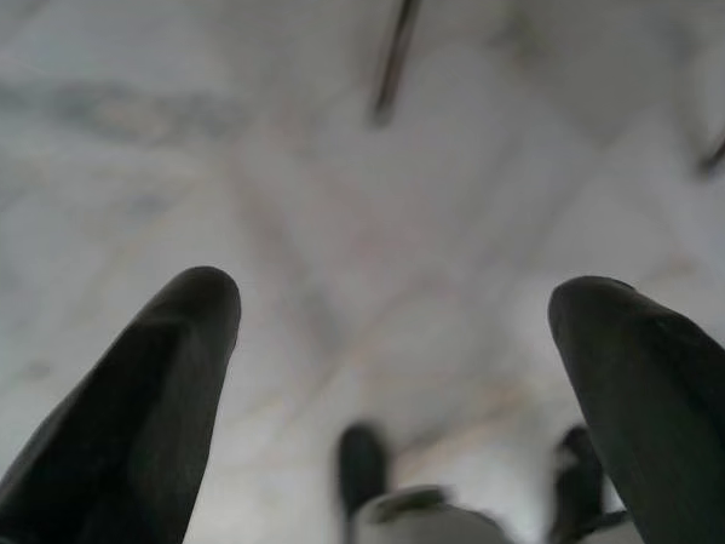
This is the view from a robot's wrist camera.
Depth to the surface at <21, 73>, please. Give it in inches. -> Around 29.0 inches.
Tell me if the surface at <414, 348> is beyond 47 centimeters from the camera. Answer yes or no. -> Yes.
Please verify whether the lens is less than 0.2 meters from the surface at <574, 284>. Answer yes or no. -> Yes.
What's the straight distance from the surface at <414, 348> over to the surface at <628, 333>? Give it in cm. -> Around 55.1 centimeters.
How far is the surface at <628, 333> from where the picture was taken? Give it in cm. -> Around 7.7 centimeters.
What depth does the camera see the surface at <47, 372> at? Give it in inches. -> Around 23.8 inches.
